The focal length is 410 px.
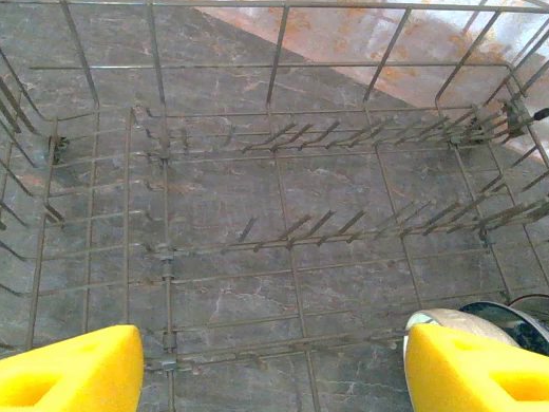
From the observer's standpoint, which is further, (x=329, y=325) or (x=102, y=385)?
(x=329, y=325)

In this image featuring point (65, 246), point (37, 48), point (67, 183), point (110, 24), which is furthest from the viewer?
point (110, 24)

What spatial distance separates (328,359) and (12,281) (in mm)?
288

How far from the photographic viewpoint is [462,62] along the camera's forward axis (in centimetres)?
43.9

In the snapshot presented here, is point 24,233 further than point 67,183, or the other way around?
point 67,183

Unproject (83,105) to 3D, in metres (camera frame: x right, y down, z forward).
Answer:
(-0.213, -0.113, 0.455)

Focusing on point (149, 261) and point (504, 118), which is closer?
point (149, 261)

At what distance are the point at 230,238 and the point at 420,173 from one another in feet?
0.761

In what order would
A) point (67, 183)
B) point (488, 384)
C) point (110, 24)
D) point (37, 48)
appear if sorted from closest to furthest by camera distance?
point (488, 384), point (67, 183), point (37, 48), point (110, 24)

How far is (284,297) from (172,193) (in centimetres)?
15.3

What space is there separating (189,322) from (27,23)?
0.421 meters

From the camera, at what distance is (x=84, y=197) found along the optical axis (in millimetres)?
407

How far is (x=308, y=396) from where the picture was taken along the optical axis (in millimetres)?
355

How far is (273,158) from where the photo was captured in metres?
0.455

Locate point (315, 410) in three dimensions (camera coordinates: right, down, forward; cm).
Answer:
(3.4, 17.0, 34.9)

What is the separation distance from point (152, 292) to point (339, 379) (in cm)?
18.2

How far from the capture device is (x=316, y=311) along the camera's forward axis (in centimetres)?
38.7

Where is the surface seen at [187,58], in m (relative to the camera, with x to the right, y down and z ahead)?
(-0.108, -0.183, 0.505)

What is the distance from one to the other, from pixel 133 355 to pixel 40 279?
1.087ft

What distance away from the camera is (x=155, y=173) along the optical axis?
0.429 meters

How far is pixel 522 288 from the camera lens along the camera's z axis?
1.374 feet

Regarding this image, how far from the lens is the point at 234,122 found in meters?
0.472

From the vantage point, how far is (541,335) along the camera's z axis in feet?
0.895
